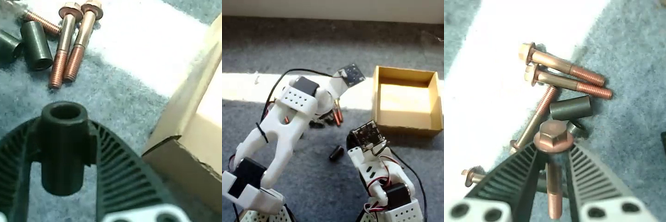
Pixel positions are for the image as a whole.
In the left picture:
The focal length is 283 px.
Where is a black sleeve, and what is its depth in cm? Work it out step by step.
Location: (62, 147)
Opposite edges: (60, 101), (69, 194)
Size in pixels = √((69 − 60)² + (194 − 101)²) = 93 px
Physical size ≈ 3.9 cm
Distance = focal length × physical size ÷ size in pixels = 283 × 3.9 ÷ 93 = 11.9 cm
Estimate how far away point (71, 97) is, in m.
0.205
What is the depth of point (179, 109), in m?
0.171
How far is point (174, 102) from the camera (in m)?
0.196
